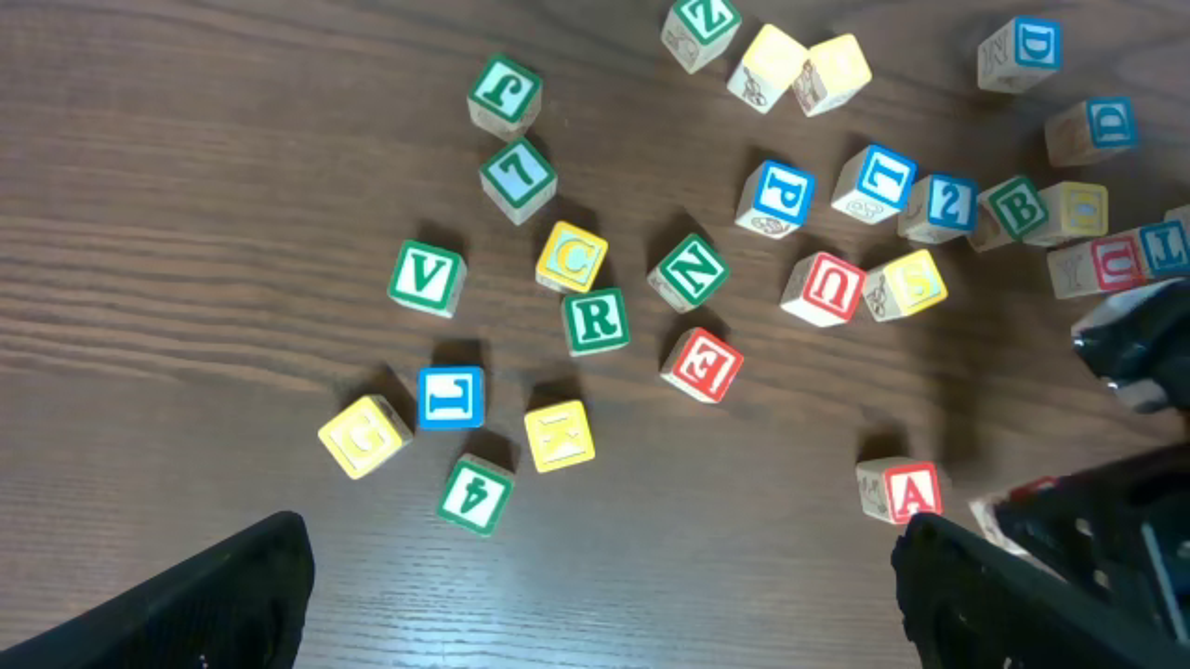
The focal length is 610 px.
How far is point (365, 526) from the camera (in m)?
0.32
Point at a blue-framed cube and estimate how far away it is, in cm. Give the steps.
Location: (449, 383)
Opposite edges: (419, 398), (484, 398)
Apparent size = 484 - 419 = 65 px
Actual size ~ 3.2 cm
Distance from the camera = focal length * actual size / apparent size = 610 * 3.2 / 65 = 30.0 cm
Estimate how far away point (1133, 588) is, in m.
0.21
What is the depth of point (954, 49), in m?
0.39
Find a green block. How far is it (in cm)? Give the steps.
Location: (592, 309)
Opposite edges: (566, 327), (626, 315)
Apparent size = sqrt((626 - 566)**2 + (327 - 315)**2) = 61 px
Actual size ~ 3.2 cm
Distance from the camera = focal length * actual size / apparent size = 610 * 3.2 / 61 = 32.0 cm
